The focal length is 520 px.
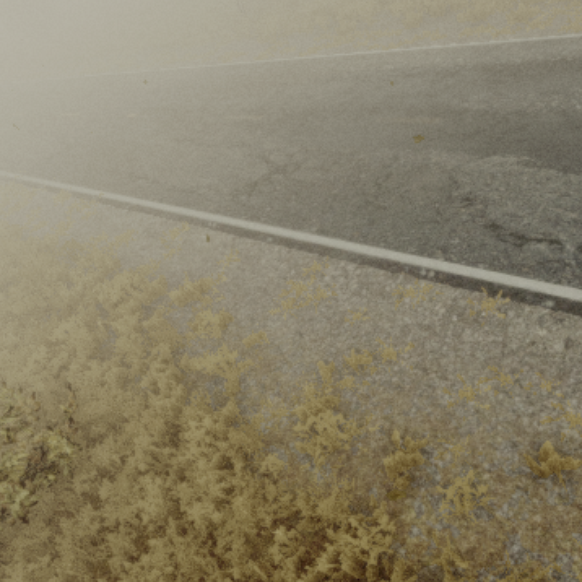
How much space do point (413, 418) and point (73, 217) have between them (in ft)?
36.5

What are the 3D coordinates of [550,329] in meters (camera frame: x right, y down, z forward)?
(3.19, 0.47, 6.45)

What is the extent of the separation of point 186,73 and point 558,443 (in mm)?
17844

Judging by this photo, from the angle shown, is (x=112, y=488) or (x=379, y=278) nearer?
(x=112, y=488)

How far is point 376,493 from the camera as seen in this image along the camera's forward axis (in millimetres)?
5813

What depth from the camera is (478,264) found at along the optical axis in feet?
24.4

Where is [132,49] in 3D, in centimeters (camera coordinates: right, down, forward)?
(-773, -1175, 2503)

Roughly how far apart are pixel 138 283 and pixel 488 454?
7033mm

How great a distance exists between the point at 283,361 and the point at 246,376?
1.96 ft

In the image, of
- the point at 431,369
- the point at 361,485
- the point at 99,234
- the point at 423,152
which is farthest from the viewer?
the point at 99,234

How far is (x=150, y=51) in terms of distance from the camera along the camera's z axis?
2444 cm

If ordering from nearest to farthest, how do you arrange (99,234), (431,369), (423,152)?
(431,369) → (423,152) → (99,234)

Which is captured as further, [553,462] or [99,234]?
[99,234]

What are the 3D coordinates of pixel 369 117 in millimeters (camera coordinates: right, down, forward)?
(1727, -3818, 11411)

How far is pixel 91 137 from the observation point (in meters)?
17.3

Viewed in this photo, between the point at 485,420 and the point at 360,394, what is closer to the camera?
the point at 485,420

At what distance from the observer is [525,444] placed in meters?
5.60

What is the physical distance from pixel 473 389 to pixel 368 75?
31.4 ft

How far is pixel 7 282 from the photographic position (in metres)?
12.5

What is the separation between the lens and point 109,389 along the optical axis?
337 inches

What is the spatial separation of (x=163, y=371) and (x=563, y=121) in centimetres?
792

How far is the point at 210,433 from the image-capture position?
22.3 feet

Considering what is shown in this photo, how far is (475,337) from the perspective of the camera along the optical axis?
6781 millimetres
